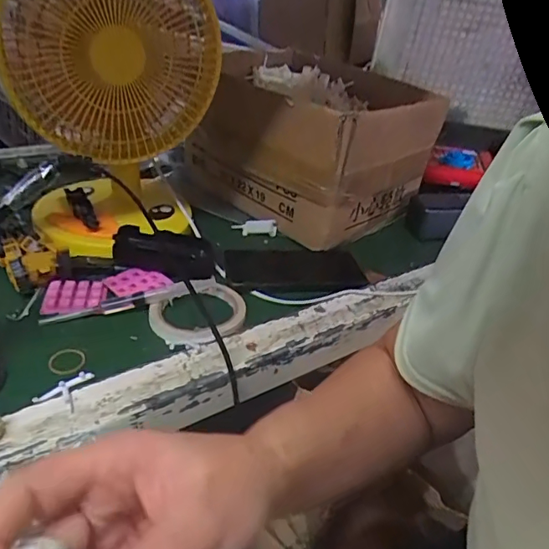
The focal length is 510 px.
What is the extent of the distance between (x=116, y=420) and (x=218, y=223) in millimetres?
356

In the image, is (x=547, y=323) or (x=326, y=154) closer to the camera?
(x=547, y=323)

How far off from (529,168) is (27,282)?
461 millimetres

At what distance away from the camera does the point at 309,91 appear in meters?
0.76

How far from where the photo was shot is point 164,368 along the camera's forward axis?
443 millimetres

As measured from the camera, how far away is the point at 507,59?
1.16m

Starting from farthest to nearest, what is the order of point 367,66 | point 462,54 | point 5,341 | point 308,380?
1. point 367,66
2. point 462,54
3. point 308,380
4. point 5,341

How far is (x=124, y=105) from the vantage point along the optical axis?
1.709 ft

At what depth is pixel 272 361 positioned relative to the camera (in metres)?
0.48

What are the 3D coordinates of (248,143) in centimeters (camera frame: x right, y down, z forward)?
(-3.7, -19.2, 74.5)

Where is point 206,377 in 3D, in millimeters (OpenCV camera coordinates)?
(-59, 89, 441)

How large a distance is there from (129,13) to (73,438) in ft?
1.22

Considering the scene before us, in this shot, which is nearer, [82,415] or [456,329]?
[456,329]

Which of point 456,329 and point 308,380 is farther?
point 308,380

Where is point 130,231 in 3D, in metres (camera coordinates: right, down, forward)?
(-0.163, -0.049, 0.578)

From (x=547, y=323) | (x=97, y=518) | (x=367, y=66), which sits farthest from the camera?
(x=367, y=66)

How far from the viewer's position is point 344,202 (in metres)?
0.63

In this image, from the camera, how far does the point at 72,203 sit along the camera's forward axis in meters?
0.64

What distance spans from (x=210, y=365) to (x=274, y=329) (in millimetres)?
81

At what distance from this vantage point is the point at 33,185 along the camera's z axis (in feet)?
1.27

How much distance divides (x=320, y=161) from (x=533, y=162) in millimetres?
370

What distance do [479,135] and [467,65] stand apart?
0.547 feet

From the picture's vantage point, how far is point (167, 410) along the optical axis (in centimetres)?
42.4
